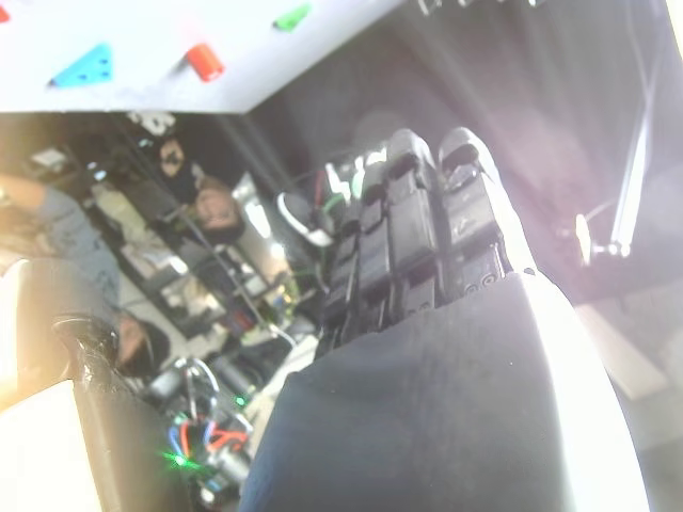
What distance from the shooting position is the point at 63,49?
0.254 meters

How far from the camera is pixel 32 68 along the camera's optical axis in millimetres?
250

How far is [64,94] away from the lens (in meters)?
0.304

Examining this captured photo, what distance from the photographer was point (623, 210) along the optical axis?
1.827 ft

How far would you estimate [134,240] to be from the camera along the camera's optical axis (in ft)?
6.117

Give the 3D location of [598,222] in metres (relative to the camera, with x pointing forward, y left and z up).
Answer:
(0.596, -0.399, 0.086)

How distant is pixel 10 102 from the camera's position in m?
0.265

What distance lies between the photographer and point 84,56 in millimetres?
277

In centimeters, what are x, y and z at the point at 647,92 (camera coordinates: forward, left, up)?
(57.5, -47.4, 30.3)

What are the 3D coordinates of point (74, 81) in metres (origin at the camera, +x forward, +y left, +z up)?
(0.291, 0.248, 0.163)

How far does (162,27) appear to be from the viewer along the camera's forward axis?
0.310 meters

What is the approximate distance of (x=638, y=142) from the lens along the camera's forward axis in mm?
580
